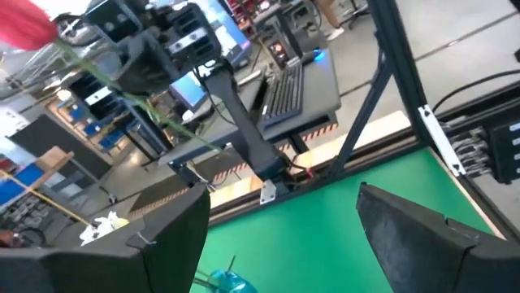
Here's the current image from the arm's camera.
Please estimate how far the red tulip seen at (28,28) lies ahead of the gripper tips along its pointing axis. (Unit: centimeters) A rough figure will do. 9
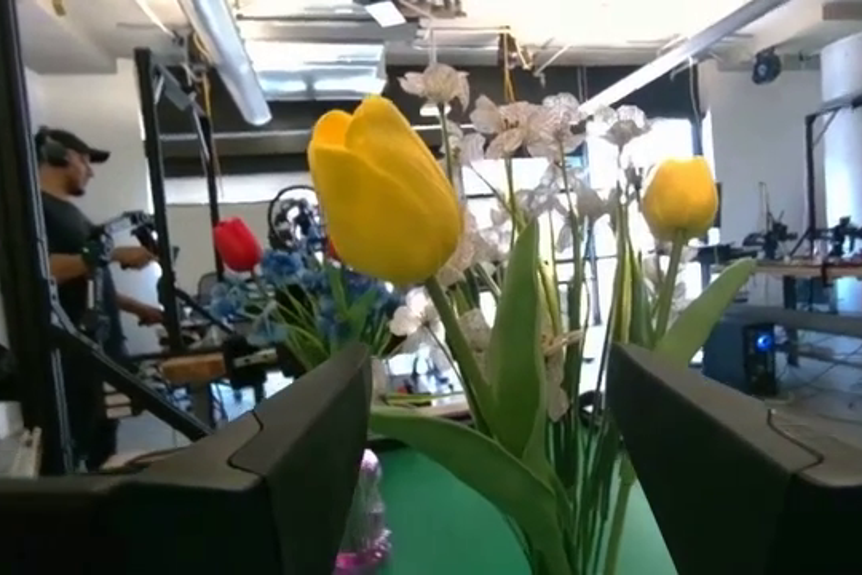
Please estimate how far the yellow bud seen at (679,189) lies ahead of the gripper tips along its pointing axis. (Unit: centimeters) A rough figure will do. 14
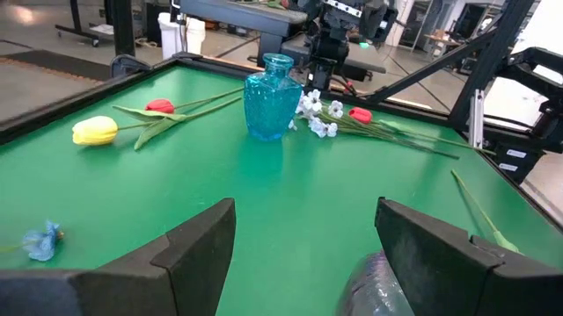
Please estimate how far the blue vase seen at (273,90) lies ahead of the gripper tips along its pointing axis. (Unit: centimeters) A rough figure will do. 32
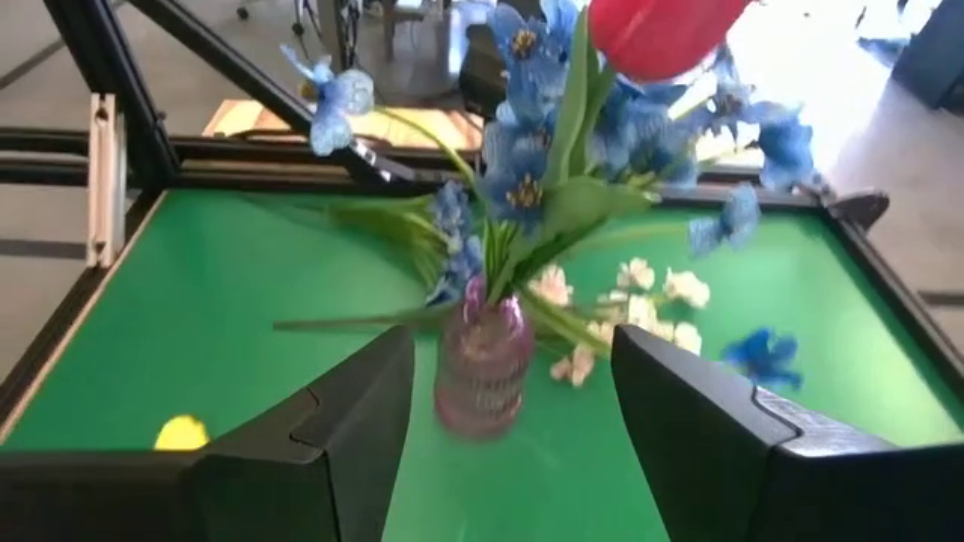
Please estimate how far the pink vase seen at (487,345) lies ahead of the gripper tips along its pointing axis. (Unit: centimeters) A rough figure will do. 16
